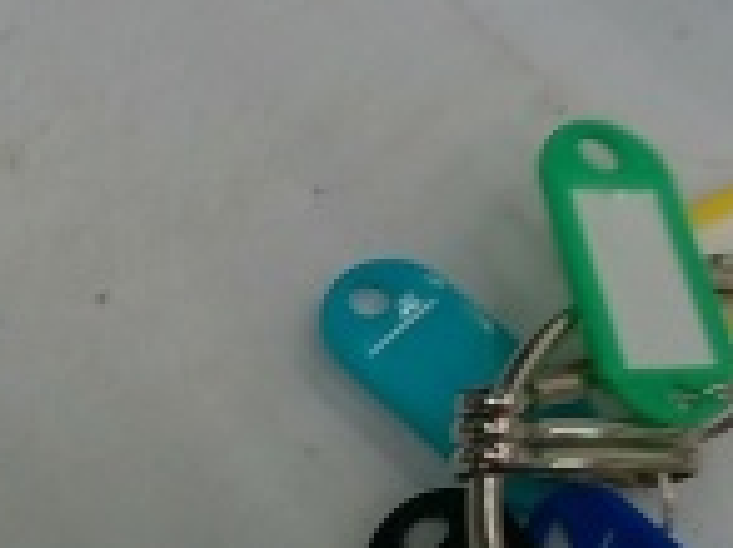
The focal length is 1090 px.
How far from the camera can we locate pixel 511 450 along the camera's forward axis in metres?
0.13

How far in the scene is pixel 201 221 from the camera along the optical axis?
176 millimetres

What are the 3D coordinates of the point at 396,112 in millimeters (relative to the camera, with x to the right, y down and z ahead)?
(5, -27, 185)

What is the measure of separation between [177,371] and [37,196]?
4.1cm

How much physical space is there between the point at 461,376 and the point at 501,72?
0.197 feet

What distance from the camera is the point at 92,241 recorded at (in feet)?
0.57

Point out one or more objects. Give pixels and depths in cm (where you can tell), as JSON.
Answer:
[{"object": "teal tag", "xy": [421, 346], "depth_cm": 15.8}, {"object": "green tag", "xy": [645, 271], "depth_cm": 14.8}, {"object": "large metal ring", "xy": [605, 495]}]

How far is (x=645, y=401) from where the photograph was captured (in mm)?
138

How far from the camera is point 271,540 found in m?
0.15

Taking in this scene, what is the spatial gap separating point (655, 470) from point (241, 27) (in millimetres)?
107

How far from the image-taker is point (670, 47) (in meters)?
0.19

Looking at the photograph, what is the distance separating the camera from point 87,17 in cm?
19.7

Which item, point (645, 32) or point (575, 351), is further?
point (645, 32)

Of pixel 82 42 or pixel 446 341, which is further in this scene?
pixel 82 42

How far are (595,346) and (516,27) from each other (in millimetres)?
75

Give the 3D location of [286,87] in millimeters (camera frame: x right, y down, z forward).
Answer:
(-14, -32, 189)

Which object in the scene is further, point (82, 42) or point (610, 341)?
point (82, 42)

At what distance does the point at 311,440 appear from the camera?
157mm
